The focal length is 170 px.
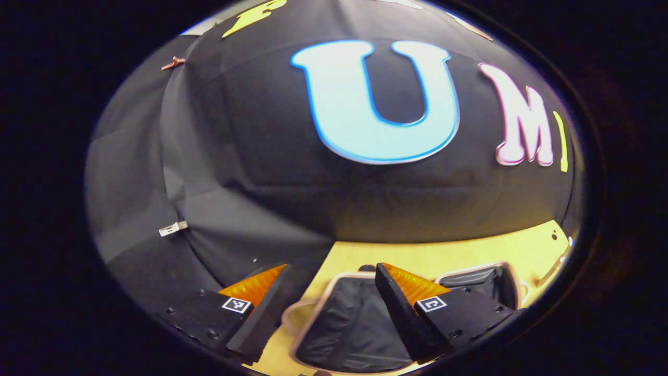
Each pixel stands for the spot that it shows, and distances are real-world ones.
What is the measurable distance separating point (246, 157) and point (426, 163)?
399 millimetres

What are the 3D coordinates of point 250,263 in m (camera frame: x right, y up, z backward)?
(-0.293, -0.289, -0.484)

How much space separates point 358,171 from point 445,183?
0.189 metres

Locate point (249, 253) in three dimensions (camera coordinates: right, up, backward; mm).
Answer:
(-282, -235, -478)

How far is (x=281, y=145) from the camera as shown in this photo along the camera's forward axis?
1.069ft

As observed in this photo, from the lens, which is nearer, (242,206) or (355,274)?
(355,274)

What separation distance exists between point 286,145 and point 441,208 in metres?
0.375

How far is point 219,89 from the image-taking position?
0.268 m

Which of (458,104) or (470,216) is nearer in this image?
(458,104)

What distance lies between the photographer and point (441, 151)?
25.7 cm

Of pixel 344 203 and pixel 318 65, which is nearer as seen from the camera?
pixel 318 65

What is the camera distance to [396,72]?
0.646 feet

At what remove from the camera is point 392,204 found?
34.6 centimetres

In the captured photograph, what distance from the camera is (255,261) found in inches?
19.37

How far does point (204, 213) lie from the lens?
15.61 inches

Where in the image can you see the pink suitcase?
(344, 327)

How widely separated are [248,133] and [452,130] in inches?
16.74

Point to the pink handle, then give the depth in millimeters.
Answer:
(292, 313), 274 millimeters

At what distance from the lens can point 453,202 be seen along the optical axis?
305 millimetres
